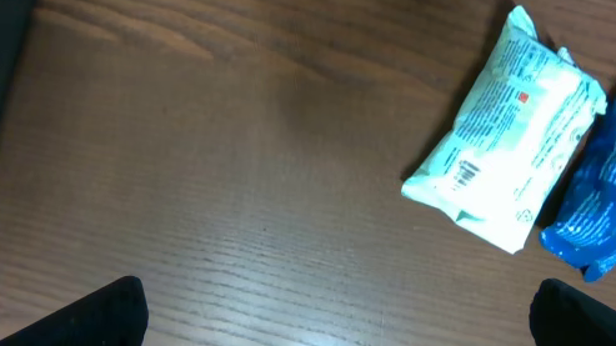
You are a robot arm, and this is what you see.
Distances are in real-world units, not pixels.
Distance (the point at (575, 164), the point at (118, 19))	31 centimeters
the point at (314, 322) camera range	27 centimeters
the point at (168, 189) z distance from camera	27 centimeters
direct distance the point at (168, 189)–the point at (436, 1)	21 centimeters
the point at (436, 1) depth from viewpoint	26 centimeters
